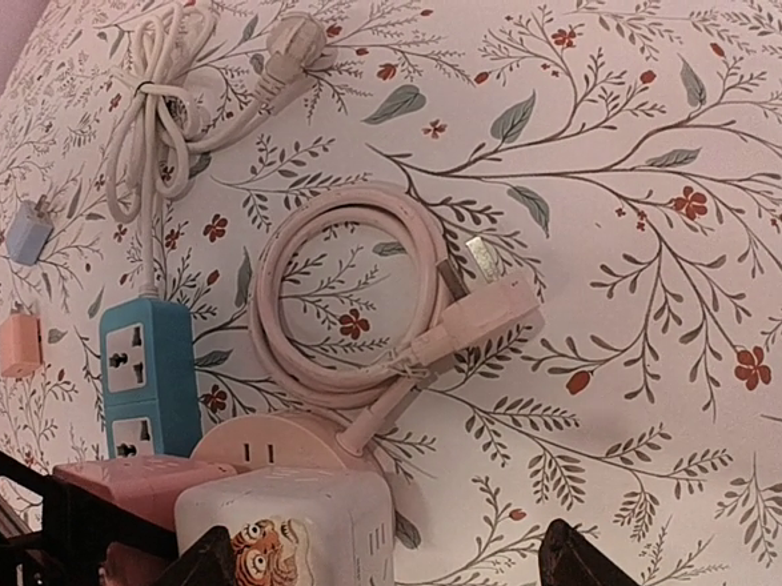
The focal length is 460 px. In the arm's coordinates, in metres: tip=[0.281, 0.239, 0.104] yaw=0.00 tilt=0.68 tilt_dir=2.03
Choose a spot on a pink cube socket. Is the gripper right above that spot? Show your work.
Pink cube socket: at (20, 329)
Where the gripper would land: (462, 476)
Offset right in the image ≈ -0.333 m
Offset up in the image ≈ 0.080 m
Image right, in the arm's axes = (cos(yaw), sin(yaw)) = (cos(0.00), sin(0.00)) = (1.000, 0.000)
Image up, in the arm's axes = (-sin(yaw), cos(yaw)) = (0.000, 1.000)
Move = offset right × image right + offset up × image up = -0.333 × (1.000, 0.000) + 0.080 × (0.000, 1.000) = (-0.333, 0.080) m
Target = tip + move = (0.281, 0.239) + (-0.333, 0.080) = (-0.052, 0.319) m
Length of the move = √((-0.333)² + 0.080²) = 0.342 m
Lined up (within 0.02 m)? 0.342 ≥ 0.02, so no
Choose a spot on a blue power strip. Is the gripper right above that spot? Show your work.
Blue power strip: at (153, 418)
Where the gripper would land: (462, 476)
Offset right in the image ≈ -0.145 m
Offset up in the image ≈ 0.023 m
Image right, in the arm's axes = (cos(yaw), sin(yaw)) = (cos(0.00), sin(0.00)) = (1.000, 0.000)
Image up, in the arm's axes = (-sin(yaw), cos(yaw)) = (0.000, 1.000)
Move = offset right × image right + offset up × image up = -0.145 × (1.000, 0.000) + 0.023 × (0.000, 1.000) = (-0.145, 0.023) m
Target = tip + move = (0.281, 0.239) + (-0.145, 0.023) = (0.136, 0.262) m
Length of the move = √((-0.145)² + 0.023²) = 0.147 m
Lined up (within 0.02 m)? 0.147 ≥ 0.02, so no
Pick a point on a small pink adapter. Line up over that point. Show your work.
Small pink adapter: at (144, 485)
Where the gripper would land: (462, 476)
Offset right in the image ≈ -0.089 m
Offset up in the image ≈ 0.004 m
Image right, in the arm's axes = (cos(yaw), sin(yaw)) = (cos(0.00), sin(0.00)) = (1.000, 0.000)
Image up, in the arm's axes = (-sin(yaw), cos(yaw)) = (0.000, 1.000)
Move = offset right × image right + offset up × image up = -0.089 × (1.000, 0.000) + 0.004 × (0.000, 1.000) = (-0.089, 0.004) m
Target = tip + move = (0.281, 0.239) + (-0.089, 0.004) = (0.192, 0.243) m
Length of the move = √((-0.089)² + 0.004²) = 0.089 m
Lined up already (within 0.02 m)? 0.089 ≥ 0.02, so no
